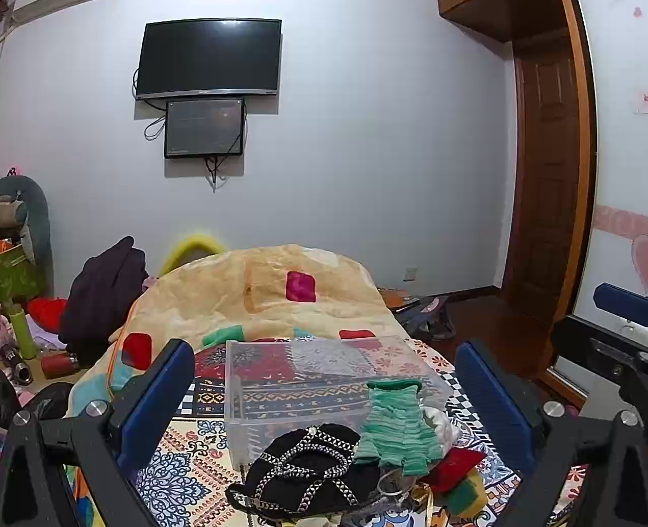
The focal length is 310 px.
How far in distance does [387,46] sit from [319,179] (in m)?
0.946

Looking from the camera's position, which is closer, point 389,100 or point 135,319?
point 135,319

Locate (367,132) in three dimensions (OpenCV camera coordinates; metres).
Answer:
(0.248, -0.740, 1.654)

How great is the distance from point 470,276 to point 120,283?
221.7 centimetres

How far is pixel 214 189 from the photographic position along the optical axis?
1510 millimetres

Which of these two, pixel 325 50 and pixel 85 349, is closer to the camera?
pixel 85 349

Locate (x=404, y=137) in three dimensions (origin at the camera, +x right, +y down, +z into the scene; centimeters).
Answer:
(47.8, -74.6, 172.3)

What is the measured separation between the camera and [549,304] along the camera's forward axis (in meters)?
1.729

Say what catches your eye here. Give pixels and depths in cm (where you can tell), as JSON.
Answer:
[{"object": "green knit glove", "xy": [397, 428], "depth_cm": 25.8}, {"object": "black studded cap", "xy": [305, 469], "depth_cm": 24.0}, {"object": "bunched yellow quilt", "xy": [264, 291], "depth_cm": 82.7}, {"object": "clear plastic box", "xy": [305, 382]}, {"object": "patterned bedspread", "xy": [188, 474], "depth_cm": 25.4}, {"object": "dark garment", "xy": [106, 291], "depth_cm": 73.5}]

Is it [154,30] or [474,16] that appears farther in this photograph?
[474,16]

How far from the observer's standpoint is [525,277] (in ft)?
6.463

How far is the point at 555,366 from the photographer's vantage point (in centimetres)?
114.3

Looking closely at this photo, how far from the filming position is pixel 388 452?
0.785 ft

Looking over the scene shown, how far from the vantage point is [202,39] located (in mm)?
1180

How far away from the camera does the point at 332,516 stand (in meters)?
0.204

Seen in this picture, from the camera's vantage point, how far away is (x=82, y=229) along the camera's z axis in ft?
4.352

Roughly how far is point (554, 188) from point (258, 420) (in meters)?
2.199

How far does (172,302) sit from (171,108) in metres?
1.029
